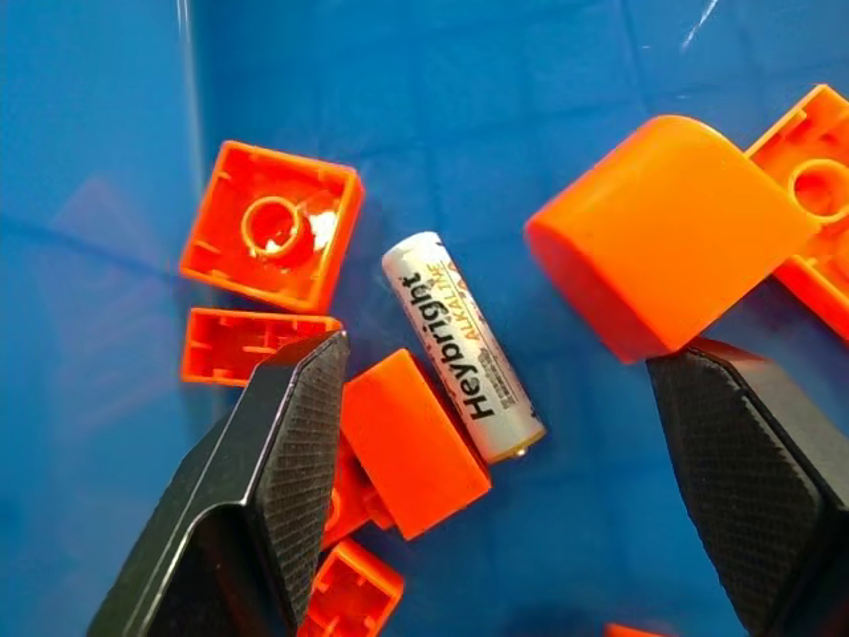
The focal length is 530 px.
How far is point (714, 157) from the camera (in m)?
0.081
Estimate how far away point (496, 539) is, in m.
0.118
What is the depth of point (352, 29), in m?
0.137
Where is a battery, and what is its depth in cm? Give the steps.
Location: (494, 405)
Edge pixels: (403, 240), (520, 454)
Apparent size = sqrt((520 - 403)**2 + (454 - 240)**2) = 244 px
Actual size ~ 5.2 cm
Depth = focal length * actual size / apparent size = 530 * 5.2 / 244 = 11.3 cm
